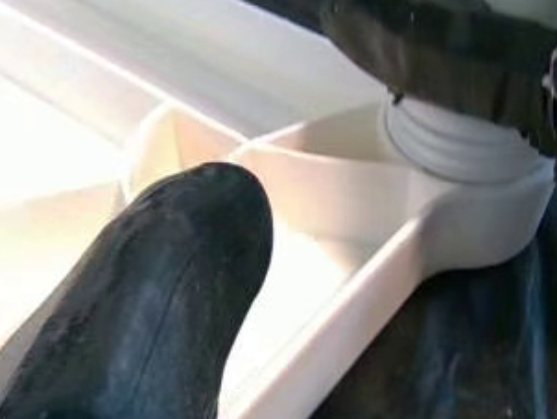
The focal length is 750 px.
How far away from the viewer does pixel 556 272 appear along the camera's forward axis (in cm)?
21.9

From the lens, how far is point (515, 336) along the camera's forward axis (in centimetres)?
20.4

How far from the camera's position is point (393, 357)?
20.0cm

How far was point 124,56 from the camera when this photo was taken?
28.0 centimetres

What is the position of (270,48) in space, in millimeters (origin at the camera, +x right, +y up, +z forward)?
(-2, 54, 250)

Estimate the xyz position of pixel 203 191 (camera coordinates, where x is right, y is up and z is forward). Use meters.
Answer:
(-0.008, 0.002, 0.089)

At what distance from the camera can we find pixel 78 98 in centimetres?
25.2

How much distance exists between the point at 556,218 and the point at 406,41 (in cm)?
9.4

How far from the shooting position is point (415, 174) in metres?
0.200

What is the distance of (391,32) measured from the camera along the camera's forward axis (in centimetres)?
17.4

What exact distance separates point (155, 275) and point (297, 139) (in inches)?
5.49

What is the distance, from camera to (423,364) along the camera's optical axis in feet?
0.652

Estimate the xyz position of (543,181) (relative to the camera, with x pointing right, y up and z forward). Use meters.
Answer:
(0.075, 0.008, 0.202)

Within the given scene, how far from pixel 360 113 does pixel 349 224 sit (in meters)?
0.032

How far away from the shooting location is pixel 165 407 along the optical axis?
0.068 m

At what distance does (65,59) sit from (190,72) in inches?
1.69

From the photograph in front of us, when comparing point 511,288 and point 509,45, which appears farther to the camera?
point 511,288

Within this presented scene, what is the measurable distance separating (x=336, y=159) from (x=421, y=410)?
0.068 metres

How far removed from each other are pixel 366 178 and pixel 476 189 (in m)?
0.030
